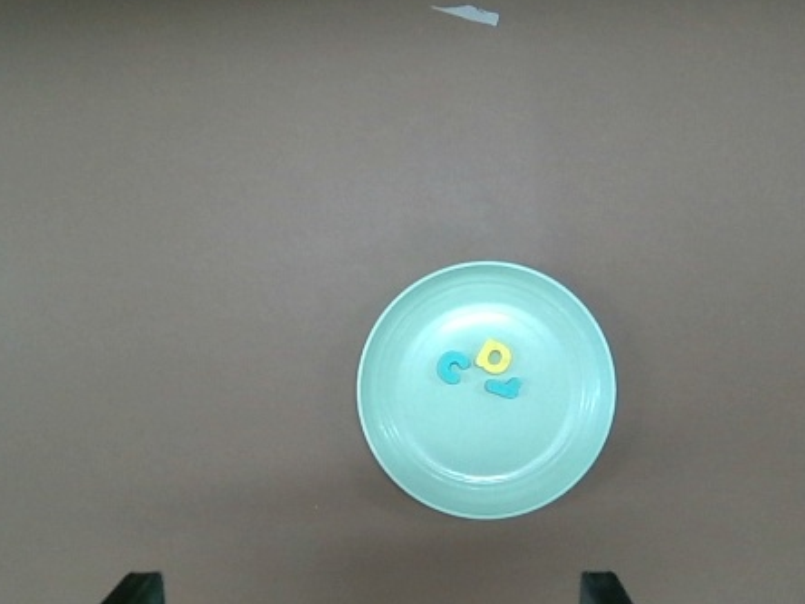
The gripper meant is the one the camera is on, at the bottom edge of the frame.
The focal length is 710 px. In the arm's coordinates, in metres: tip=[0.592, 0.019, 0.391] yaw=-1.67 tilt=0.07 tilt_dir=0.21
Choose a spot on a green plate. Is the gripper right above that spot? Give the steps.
Green plate: pixel (394, 423)
Where the gripper would land: (417, 387)
Gap right in the image ≈ -0.018 m
Gap up in the image ≈ -0.027 m
Image right, in the arm's axes = (cos(yaw), sin(yaw)) = (cos(-1.67), sin(-1.67)) = (-0.099, -0.995)
Image up, in the arm's axes = (-sin(yaw), cos(yaw)) = (0.995, -0.099)
Move = gap right × image right + gap up × image up = -0.018 × (-0.099, -0.995) + (-0.027) × (0.995, -0.099) = (-0.025, 0.021) m
Goal = tip + move = (0.592, 0.019) + (-0.025, 0.021) = (0.567, 0.040) m
Distance to move = √((-0.025)² + 0.021²) = 0.033 m
Lined up (within 0.02 m)? 0.033 ≥ 0.02, so no
